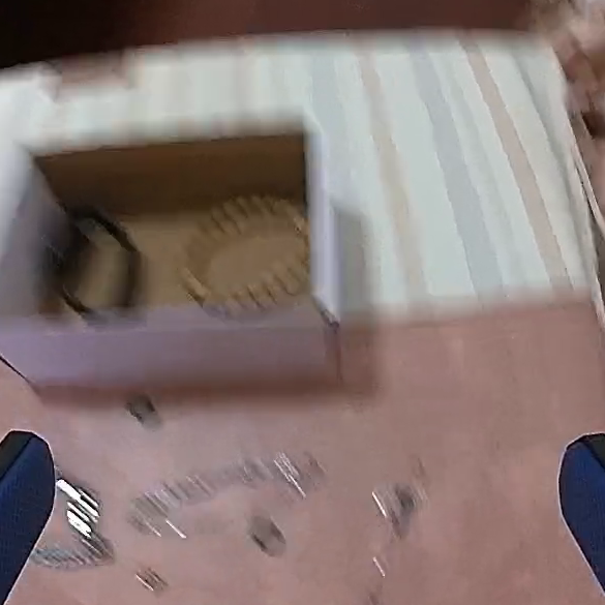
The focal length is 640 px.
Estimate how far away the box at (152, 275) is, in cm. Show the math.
Physical span ≈ 14.0 cm
Edge pixels: (146, 143), (159, 389)
Apparent span = √((159 − 146)² + (389 − 143)²) = 246 px
Distance from the camera = focal length × physical span ÷ apparent span = 640 × 14.0 ÷ 246 = 36.4 cm
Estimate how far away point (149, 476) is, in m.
0.31
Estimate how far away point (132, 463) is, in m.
0.31
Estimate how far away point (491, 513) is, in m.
0.29
